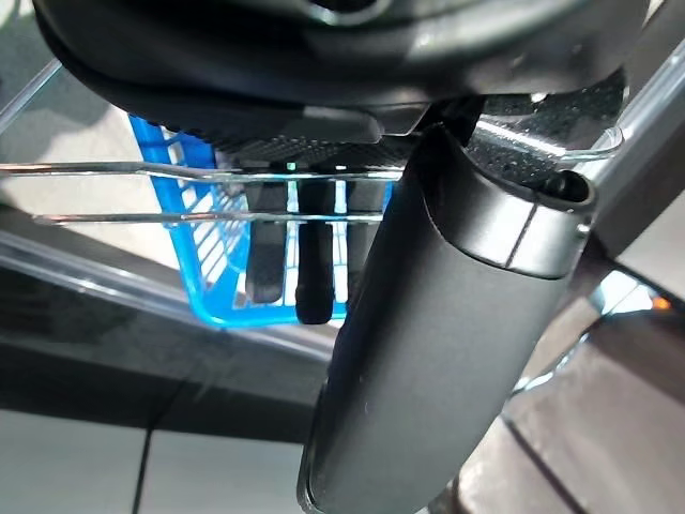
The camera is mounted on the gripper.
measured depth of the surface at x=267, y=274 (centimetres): 17.5
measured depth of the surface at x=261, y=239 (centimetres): 17.2
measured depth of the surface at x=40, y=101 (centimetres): 51.2
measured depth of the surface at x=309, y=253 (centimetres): 17.6
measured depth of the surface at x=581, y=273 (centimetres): 99.4
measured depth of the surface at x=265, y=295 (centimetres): 17.7
